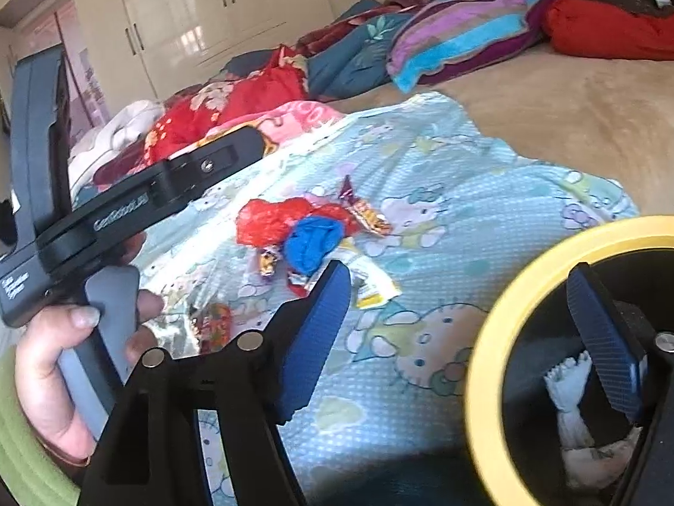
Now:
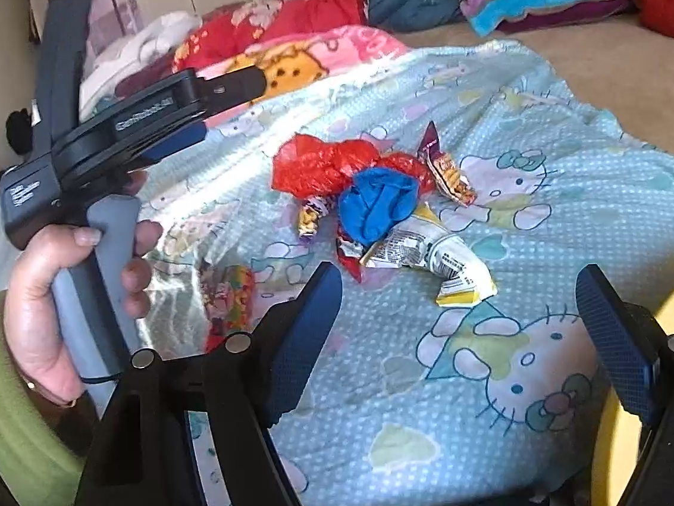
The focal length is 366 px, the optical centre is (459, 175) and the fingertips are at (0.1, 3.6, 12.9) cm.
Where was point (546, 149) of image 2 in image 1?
[446, 181]
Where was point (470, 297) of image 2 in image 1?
[378, 298]
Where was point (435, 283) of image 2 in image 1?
[358, 295]
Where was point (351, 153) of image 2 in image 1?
[291, 209]
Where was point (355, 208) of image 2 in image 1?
[295, 247]
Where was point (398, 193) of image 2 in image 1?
[325, 232]
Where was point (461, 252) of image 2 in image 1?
[367, 266]
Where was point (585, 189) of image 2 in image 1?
[474, 207]
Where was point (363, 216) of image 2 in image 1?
[302, 253]
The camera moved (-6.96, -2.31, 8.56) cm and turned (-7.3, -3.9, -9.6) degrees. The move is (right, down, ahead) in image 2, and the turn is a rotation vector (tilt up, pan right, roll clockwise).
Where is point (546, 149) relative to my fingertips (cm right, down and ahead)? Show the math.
Same point in image 1: (446, 181)
Lens distortion: small
Corrected for the turn = (446, 181) rotated by (7.3, 3.9, 9.6) degrees = (474, 134)
Disparity in x = 474 - 546 = -72 px
Pixels from centre = 474 - 459 = 15 px
Depth = (focal length * move right - pixels from centre * move ahead) / disparity = (366 * (-6.96) - 15 * 8.56) / (-72) = (-2547.36 - 128.4) / (-72) = -2675.76 / (-72) = 37.2 cm
Right of the camera ≈ 9.1 cm
Down from the camera ≈ -2.7 cm
From the fingertips = (right, down, depth) - fingertips = (9.1, -2.7, 37.2) - (0.1, 3.6, 12.9) = (9.0, -6.3, 24.3) cm
If I closed now, would that point be between the fingertips? no
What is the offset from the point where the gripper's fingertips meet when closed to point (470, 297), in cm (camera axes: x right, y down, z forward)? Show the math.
Same point in image 1: (378, 298)
Lens distortion: too large to triangulate
Estimated depth ≈ 23.0 cm
Right of the camera ≈ 0.7 cm
Down from the camera ≈ 8.0 cm
From the fingertips = (right, down, depth) - fingertips = (0.7, 8.0, 23.0) - (0.1, 3.6, 12.9) = (0.6, 4.4, 10.1) cm
If I closed now, would that point be between the fingertips? no
